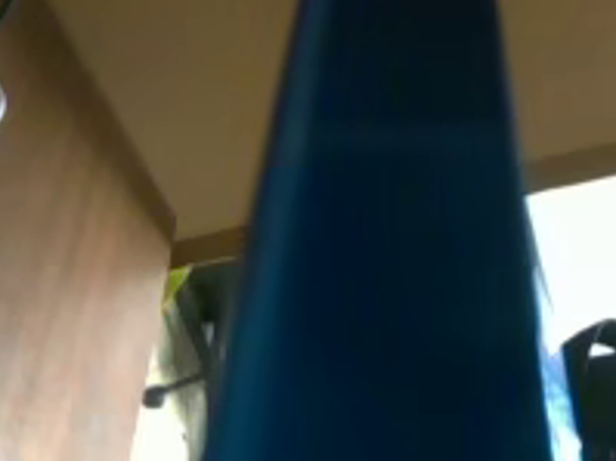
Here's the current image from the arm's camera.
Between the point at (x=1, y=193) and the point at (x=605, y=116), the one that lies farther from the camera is the point at (x=605, y=116).
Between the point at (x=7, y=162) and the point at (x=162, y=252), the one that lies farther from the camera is the point at (x=162, y=252).
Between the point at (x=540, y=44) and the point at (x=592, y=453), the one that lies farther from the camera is the point at (x=540, y=44).
